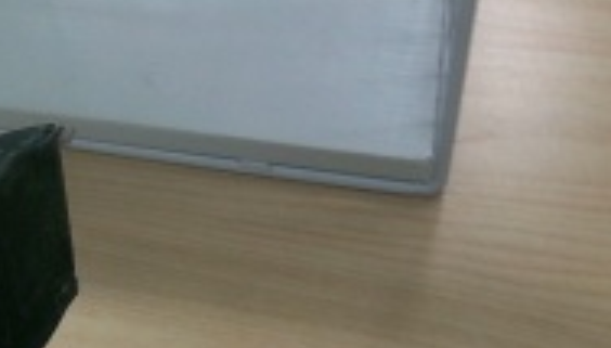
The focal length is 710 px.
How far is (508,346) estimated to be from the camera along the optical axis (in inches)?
7.23

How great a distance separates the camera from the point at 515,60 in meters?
0.267

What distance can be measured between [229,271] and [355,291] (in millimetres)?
36

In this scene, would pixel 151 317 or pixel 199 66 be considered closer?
pixel 151 317

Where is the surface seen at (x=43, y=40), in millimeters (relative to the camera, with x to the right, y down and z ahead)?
(-97, -50, 263)

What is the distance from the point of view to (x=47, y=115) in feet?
0.773

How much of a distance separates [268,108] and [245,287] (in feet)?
0.204

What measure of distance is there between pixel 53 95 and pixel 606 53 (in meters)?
0.206

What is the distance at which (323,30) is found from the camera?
10.40 inches

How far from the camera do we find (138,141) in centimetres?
23.2

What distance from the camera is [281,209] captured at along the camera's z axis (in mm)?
219

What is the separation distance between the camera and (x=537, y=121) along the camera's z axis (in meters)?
0.242

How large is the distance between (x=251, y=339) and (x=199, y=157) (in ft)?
0.218

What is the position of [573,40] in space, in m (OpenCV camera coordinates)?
(0.108, -0.054, 0.275)

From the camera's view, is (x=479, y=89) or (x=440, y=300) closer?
(x=440, y=300)

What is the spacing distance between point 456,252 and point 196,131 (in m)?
0.088

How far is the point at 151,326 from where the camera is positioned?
0.629 ft

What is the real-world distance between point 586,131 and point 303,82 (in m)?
0.099

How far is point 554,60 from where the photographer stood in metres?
0.266

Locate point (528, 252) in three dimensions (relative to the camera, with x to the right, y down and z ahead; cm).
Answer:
(6.5, 2.2, 20.4)

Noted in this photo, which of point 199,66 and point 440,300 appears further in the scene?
point 199,66
